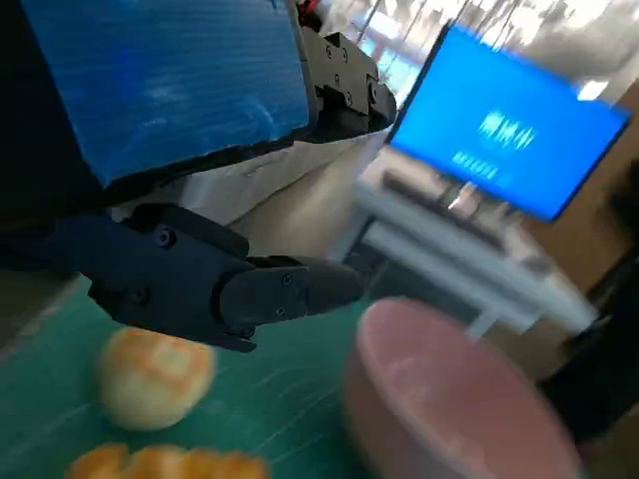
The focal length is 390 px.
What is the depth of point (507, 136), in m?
1.056
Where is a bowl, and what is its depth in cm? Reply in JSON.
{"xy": [449, 395], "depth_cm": 38.7}
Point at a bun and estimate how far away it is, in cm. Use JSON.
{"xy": [156, 374], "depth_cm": 24.2}
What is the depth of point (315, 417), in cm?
33.0
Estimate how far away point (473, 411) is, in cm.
37.5
